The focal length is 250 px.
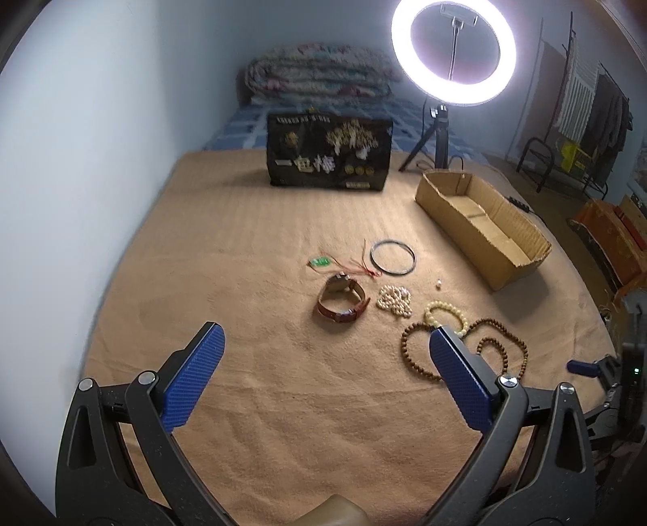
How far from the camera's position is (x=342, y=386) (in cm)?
23.2

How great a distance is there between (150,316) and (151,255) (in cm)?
11.5

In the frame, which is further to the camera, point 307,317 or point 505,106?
point 505,106

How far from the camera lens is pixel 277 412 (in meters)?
0.208

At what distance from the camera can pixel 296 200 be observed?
442 mm

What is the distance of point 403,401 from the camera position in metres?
0.219

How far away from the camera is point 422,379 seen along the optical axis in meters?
0.236

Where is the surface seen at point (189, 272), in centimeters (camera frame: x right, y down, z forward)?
(-19.0, 2.4, 31.4)

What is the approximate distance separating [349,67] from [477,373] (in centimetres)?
120.4

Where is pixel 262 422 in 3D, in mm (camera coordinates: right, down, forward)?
(-60, 163, 199)

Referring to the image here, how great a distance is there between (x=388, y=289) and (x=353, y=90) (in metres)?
1.063

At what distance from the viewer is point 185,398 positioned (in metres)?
0.069

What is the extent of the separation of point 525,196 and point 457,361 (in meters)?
1.846

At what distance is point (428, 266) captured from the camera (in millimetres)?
348

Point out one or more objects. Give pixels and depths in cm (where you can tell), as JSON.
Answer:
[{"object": "box", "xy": [485, 227]}, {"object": "white ring light", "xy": [454, 53]}, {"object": "tan blanket", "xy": [263, 251], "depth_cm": 35.1}]

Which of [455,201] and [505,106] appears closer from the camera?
[455,201]

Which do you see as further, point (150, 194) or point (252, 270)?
point (150, 194)

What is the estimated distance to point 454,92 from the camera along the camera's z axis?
1.171ft
